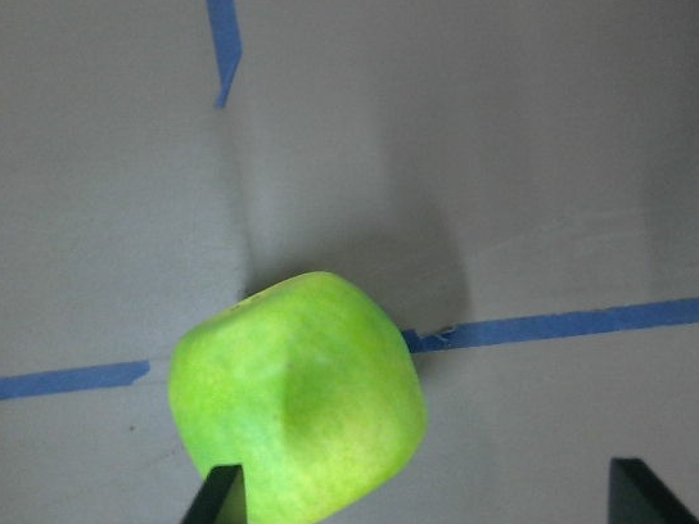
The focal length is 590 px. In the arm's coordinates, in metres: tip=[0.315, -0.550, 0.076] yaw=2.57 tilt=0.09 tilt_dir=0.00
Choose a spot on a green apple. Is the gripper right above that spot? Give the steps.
Green apple: pixel (294, 384)
Going straight down, the gripper lands at: (424, 436)
Offset right in the picture ≈ -0.038 m
Offset up in the picture ≈ 0.022 m
Picture right, in the arm's axes = (cos(yaw), sin(yaw)) = (cos(2.57), sin(2.57)) = (-0.841, 0.541)
Picture up, in the arm's axes = (-sin(yaw), cos(yaw)) = (-0.541, -0.841)
Move = offset right · picture right + offset up · picture up = -0.038 · (-0.841, 0.541) + 0.022 · (-0.541, -0.841) = (0.020, -0.039) m
Goal = tip + move = (0.315, -0.550) + (0.020, -0.039) = (0.335, -0.589) m
Distance to move = √(0.020² + (-0.039)²) = 0.044 m
Lined up (within 0.02 m)? 0.044 ≥ 0.02, so no
